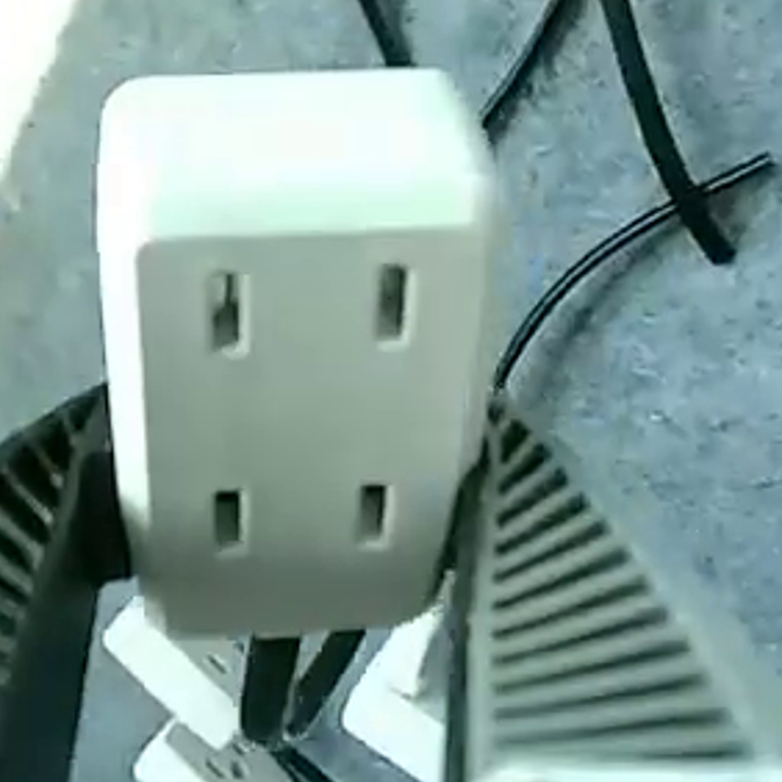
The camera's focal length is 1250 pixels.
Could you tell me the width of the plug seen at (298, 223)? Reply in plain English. Something like 0.033m.
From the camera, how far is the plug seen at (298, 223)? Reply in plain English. Maybe 0.098m.
